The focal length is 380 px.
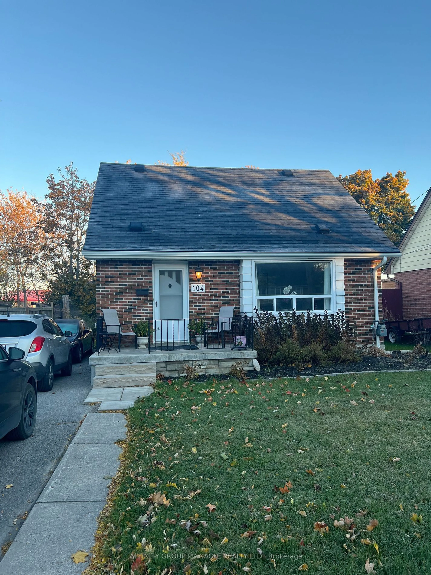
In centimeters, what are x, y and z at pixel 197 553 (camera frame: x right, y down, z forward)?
(-11, 165, 238)

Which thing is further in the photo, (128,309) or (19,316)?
(128,309)

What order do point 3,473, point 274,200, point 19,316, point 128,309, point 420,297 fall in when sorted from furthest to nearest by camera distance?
point 420,297 > point 274,200 > point 128,309 > point 19,316 > point 3,473

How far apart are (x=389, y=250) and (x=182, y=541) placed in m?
9.87

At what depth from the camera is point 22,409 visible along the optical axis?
15.3ft

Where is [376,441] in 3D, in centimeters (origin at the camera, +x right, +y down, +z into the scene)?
(174, 167, 412)

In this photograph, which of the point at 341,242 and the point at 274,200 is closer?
the point at 341,242

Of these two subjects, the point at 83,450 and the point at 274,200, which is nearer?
the point at 83,450

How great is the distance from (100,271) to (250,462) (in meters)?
7.16

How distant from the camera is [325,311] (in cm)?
995

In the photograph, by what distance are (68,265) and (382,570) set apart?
24368 millimetres

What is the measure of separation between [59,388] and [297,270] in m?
6.71

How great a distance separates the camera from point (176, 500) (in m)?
3.02

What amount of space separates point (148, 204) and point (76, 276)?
44.7 ft

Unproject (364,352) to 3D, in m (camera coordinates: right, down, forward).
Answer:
(3.88, 1.69, 9.93)

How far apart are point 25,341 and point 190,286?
433cm

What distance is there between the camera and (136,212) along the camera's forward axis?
11.0m

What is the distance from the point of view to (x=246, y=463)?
145 inches

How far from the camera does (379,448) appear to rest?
3.95 metres

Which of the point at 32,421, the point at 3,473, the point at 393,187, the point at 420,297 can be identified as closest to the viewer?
the point at 3,473

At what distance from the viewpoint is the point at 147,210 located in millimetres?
11180

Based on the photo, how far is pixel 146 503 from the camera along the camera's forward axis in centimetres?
302

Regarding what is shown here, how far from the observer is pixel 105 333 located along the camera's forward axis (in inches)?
357
